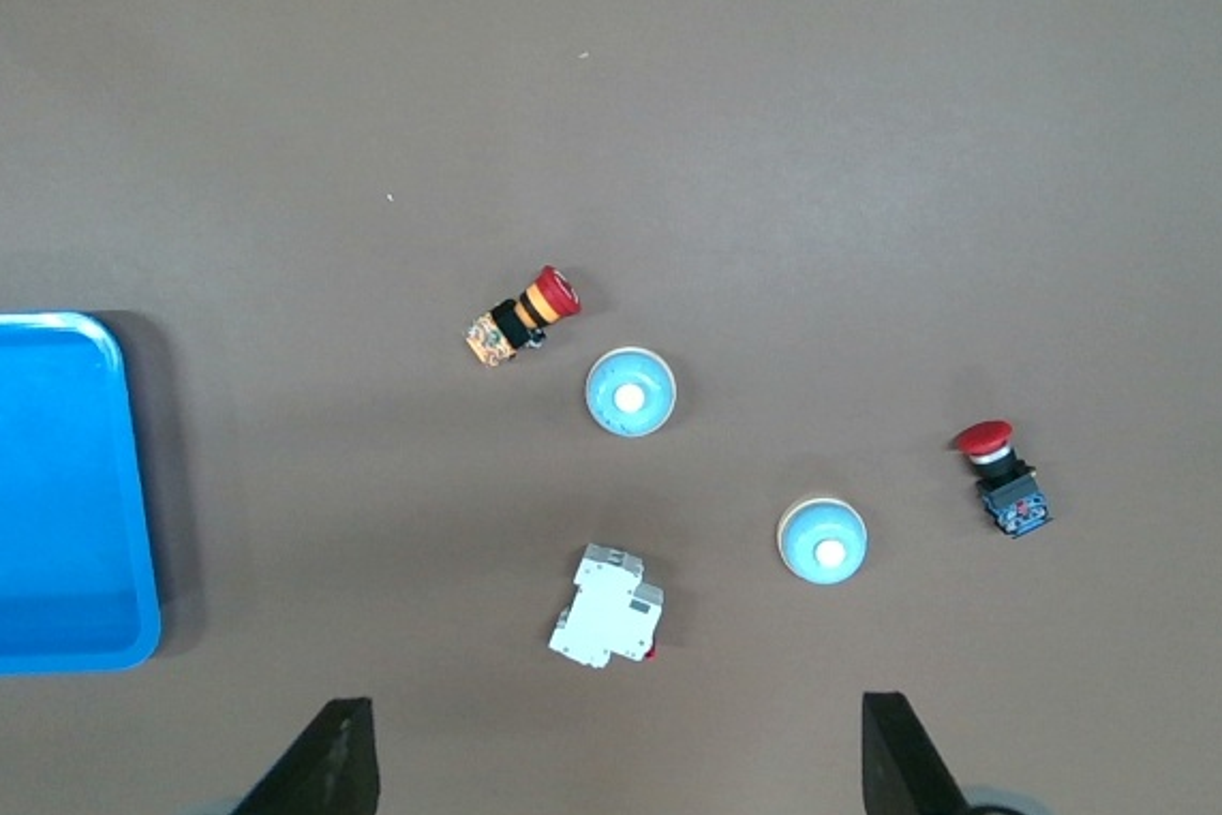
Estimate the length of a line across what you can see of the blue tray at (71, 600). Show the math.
Real size ≈ 26.3 cm
Edge pixels: (71, 313), (71, 670)
Size in pixels = 670 − 313 = 357 px
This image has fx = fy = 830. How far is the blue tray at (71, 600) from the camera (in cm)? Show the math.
Depth = focal length × real size / size in pixels = 830 × 26.3 / 357 = 61.1 cm
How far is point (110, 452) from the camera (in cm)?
61.0
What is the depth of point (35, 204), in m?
0.585
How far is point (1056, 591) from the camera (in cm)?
61.4
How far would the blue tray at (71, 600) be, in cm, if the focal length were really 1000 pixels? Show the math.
Depth = focal length × real size / size in pixels = 1000 × 26.3 / 357 = 73.7 cm
